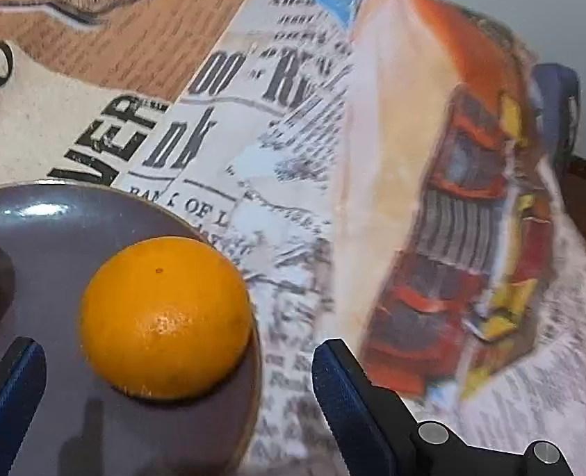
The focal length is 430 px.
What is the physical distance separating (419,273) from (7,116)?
0.285 meters

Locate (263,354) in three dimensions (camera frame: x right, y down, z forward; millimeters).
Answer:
(-11, 50, 180)

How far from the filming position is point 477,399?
180mm

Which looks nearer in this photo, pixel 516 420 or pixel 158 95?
pixel 516 420

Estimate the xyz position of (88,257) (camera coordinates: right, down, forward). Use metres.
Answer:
(-0.095, 0.009, 0.186)

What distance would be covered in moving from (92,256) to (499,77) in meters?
0.360

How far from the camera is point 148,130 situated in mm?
262

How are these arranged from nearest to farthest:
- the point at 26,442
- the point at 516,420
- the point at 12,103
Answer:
the point at 26,442
the point at 516,420
the point at 12,103

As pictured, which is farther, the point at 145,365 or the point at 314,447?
the point at 314,447

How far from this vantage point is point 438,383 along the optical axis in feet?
0.599

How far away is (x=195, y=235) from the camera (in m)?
0.203

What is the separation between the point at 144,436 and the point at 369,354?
102 mm

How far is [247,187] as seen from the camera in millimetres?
243

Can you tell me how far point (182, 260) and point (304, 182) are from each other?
0.118 m

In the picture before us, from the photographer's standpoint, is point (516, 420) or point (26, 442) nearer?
point (26, 442)

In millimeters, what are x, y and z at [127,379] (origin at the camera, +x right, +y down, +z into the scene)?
(-55, 50, 135)

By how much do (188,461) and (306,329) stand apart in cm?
7.9

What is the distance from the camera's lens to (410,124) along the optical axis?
0.276 m

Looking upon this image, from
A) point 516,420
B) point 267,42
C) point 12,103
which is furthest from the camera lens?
point 267,42

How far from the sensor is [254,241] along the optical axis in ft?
0.720

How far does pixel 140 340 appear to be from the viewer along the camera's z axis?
13.3cm

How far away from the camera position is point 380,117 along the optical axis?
0.279 m

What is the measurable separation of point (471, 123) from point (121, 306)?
26.6 cm
